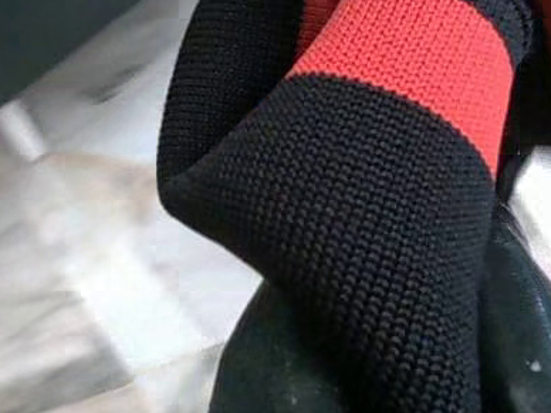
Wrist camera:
Give the depth of point (67, 311) relative to the camera. [centimetres] -> 87.6
Give the depth of the red-striped collar seen at (408, 50) relative to the camera. [centimetres] -> 6.0
Give the depth of point (4, 215) relative to the camera. [centimetres] -> 97.6
